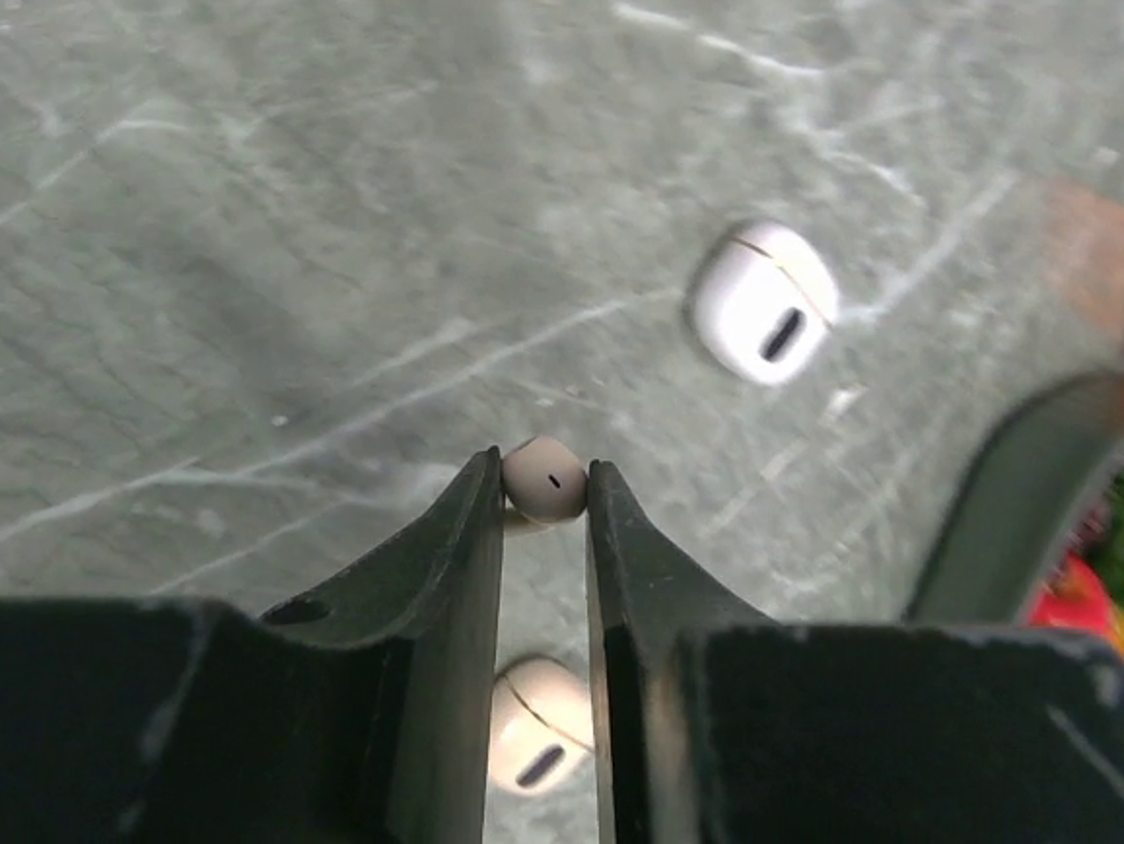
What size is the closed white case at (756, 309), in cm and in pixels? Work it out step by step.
Actual size ~ 4.6 cm
Edges: (719, 364), (806, 239)
Size in the image = sqrt((806 - 719)**2 + (364 - 239)**2) = 152 px
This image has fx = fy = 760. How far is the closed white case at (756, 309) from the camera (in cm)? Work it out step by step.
Depth = focal length * actual size / size in the image = 760 * 4.6 / 152 = 23.0 cm
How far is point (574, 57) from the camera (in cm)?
18.1
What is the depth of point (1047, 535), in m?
0.386
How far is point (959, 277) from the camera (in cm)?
33.5
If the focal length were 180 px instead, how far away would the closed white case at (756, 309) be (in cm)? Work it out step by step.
Depth = focal length * actual size / size in the image = 180 * 4.6 / 152 = 5.4 cm
